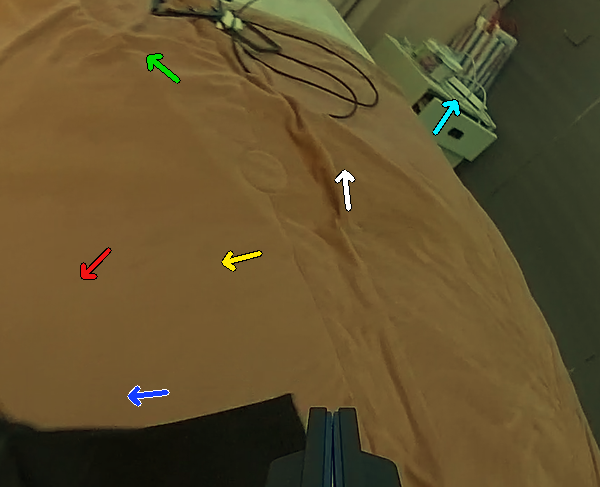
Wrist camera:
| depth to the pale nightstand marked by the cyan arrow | 1317 mm. |
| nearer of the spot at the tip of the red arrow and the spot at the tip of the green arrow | The spot at the tip of the red arrow. |
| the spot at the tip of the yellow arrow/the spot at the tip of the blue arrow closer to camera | The spot at the tip of the blue arrow. |
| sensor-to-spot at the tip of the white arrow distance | 453 mm. |
